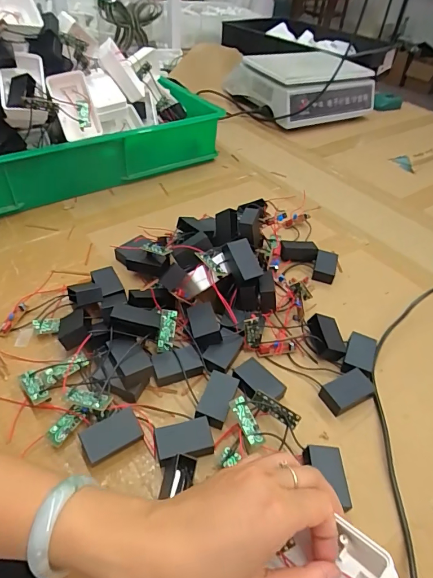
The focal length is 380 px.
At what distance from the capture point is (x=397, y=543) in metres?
0.297

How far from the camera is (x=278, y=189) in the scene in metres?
0.687

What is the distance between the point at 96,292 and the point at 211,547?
29.1cm

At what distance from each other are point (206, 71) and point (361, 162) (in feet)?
1.887

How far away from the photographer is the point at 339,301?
49.1 centimetres

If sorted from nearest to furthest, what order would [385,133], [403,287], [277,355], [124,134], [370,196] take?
[277,355] < [403,287] < [124,134] < [370,196] < [385,133]

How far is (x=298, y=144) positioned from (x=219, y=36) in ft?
2.598

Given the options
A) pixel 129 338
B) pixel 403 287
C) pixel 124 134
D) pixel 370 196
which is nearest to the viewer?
pixel 129 338

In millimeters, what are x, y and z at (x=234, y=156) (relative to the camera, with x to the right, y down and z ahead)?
(37, -274, 784)

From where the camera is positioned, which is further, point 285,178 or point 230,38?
point 230,38

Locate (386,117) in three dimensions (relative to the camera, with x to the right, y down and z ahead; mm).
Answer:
(456, -461, 1021)

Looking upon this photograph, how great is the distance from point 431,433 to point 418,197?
1.630ft

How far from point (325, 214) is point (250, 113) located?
1.459ft

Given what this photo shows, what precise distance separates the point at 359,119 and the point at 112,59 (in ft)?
2.139

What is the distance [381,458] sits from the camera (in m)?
0.347

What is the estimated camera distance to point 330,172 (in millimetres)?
776

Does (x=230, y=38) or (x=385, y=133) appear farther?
(x=230, y=38)

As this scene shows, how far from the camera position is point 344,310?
1.566ft

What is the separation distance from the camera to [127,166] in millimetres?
646

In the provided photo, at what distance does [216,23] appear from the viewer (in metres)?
1.370

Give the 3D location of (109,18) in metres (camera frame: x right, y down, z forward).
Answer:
(-0.316, -0.795, 1.118)

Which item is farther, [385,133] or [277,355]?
[385,133]

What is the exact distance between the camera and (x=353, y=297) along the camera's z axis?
50.3 centimetres
